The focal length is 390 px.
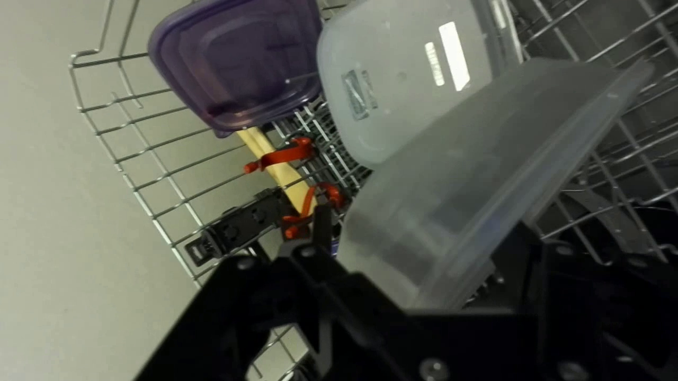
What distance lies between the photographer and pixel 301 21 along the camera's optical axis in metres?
0.358

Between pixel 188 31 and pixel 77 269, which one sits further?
pixel 77 269

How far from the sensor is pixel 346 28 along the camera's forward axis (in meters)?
0.297

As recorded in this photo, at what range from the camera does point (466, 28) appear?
0.264m

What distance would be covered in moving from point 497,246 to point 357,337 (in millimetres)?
97

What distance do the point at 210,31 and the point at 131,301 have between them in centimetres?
40.4

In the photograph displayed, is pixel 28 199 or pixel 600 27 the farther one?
pixel 28 199

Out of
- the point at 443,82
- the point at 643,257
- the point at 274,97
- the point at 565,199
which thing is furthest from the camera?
the point at 274,97

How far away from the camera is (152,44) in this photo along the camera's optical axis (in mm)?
317

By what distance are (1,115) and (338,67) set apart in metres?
0.509

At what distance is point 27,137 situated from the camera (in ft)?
1.752

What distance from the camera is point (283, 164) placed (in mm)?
487

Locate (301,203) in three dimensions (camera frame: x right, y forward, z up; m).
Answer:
(-0.048, 0.473, -0.015)

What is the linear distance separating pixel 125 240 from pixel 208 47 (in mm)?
349

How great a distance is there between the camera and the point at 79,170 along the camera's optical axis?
1.821 feet

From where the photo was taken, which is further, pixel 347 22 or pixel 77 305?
pixel 77 305

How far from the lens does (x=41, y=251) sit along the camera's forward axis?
19.70 inches

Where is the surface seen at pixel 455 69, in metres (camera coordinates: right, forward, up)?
(0.080, 0.272, 0.086)

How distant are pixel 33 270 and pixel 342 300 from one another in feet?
1.842

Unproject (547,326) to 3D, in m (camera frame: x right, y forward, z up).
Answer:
(0.043, 0.082, -0.028)

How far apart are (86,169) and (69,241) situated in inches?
4.24

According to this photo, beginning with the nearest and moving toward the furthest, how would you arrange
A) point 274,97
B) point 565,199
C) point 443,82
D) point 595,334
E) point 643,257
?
point 595,334
point 643,257
point 443,82
point 565,199
point 274,97

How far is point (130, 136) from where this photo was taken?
56.6 cm
